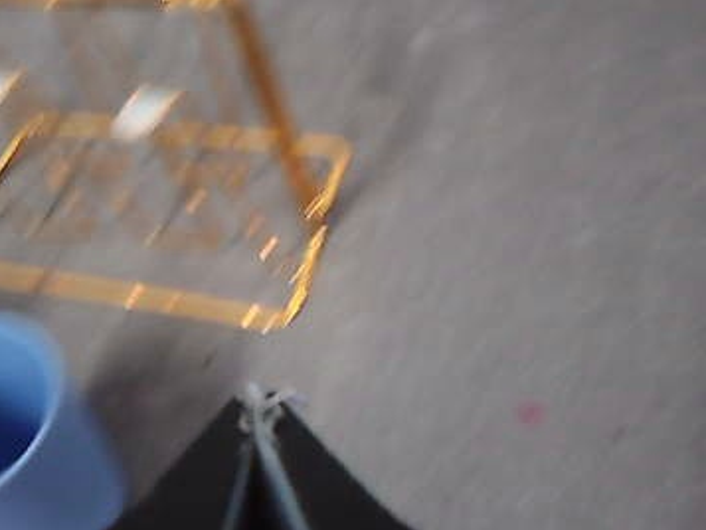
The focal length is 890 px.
Question: Find the distance between the cup rack at pixel [93, 131] and the spot at [4, 366]. In cm, please. A rough figure will do. Answer in JSON.
Answer: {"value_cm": 22}

Question: How much distance lies between the spot at [505, 410] and the spot at [602, 289], point to point? In cm, please. A rough figure will do. Answer in JSON.
Answer: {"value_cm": 8}

Question: Compute the depth of the cup rack at pixel [93, 131] in camera coordinates. In cm, please. A rough figure will do. Answer in JSON.
Answer: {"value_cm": 56}

Question: Estimate the distance that separates the spot at [165, 198] and the spot at [392, 167]. In cm, please. A rough figure will do. Answer in JSON.
Answer: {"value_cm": 14}

Question: Estimate how far from the lens the spot at [165, 198] is. In cm, please. A rough figure will do. Answer in JSON.
Answer: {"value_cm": 52}

